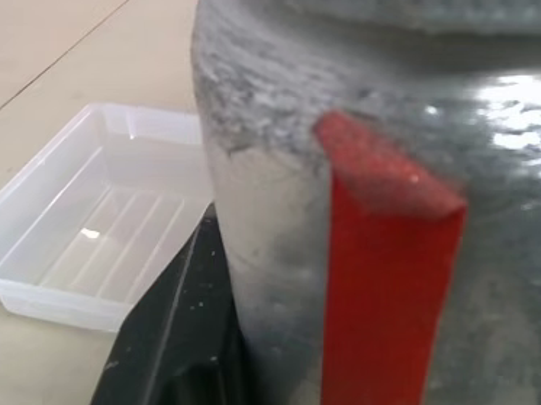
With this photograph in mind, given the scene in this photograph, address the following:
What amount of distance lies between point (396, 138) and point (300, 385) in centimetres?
2.8

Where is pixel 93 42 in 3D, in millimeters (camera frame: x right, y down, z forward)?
(-133, -121, 439)

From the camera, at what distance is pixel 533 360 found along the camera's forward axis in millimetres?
56

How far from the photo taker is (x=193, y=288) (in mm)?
69

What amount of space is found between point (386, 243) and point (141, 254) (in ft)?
0.764

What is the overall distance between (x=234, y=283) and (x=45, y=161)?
0.240 metres

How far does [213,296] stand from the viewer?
2.64 inches

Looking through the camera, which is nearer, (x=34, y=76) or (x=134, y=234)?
(x=134, y=234)

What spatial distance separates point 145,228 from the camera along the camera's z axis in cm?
29.1

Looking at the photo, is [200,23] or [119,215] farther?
[119,215]

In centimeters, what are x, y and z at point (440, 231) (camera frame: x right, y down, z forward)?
(1.7, 0.3, 5.5)

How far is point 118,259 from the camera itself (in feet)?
0.904

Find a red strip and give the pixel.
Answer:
(382, 357)

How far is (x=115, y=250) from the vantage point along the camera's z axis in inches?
11.02

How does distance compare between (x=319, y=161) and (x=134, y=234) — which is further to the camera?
(x=134, y=234)

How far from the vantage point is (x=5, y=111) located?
368 mm

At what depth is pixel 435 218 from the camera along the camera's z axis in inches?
2.14

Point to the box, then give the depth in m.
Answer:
(93, 218), 0.298 m
